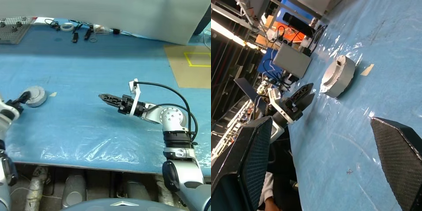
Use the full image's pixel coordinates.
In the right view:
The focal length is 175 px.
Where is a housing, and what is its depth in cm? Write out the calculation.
Position in the image: (339, 75)
Edge pixels: (327, 95), (348, 57)
Apparent size = √((348 − 327)² + (95 − 57)²) = 43 px
Actual size ≈ 8.4 cm
Depth = focal length × actual size / apparent size = 175 × 8.4 / 43 = 34.2 cm
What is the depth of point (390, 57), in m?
0.262
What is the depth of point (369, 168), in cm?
20.1
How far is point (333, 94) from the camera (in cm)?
35.5
